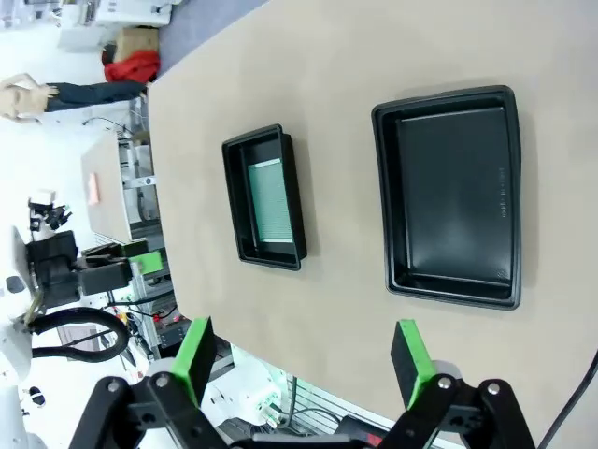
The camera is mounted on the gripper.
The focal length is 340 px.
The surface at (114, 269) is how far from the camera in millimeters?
328 millimetres
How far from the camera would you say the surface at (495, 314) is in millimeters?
287 millimetres
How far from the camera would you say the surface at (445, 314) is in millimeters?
328 millimetres
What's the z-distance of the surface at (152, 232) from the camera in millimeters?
2069 millimetres
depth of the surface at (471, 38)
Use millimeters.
243 millimetres
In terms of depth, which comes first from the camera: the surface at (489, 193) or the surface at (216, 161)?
the surface at (489, 193)
